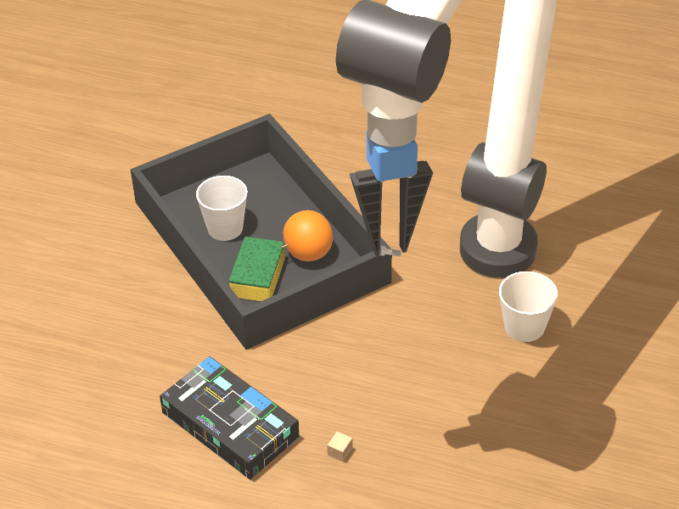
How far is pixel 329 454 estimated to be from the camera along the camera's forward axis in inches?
82.34

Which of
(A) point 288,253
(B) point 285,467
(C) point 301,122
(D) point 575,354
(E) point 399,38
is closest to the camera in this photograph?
(E) point 399,38

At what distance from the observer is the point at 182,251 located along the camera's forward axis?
232.8 centimetres

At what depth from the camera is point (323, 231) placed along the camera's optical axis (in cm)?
231.2

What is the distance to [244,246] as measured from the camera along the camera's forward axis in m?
2.331

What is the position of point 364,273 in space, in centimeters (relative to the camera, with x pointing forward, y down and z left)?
(227.5, 2.9, -3.8)

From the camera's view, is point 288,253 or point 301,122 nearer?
point 288,253

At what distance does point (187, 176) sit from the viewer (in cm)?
247.3

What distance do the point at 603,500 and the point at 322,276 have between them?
0.532m

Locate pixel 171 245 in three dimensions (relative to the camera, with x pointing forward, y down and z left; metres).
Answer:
(2.376, -0.014, 0.269)

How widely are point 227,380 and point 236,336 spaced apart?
0.407 ft

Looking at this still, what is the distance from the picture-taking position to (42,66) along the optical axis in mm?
2723

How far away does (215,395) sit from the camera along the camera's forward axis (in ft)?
6.966

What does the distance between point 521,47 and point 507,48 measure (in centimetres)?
2.4

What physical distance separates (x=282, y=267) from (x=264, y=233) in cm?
8.3

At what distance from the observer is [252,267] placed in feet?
7.540

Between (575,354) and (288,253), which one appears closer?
(575,354)
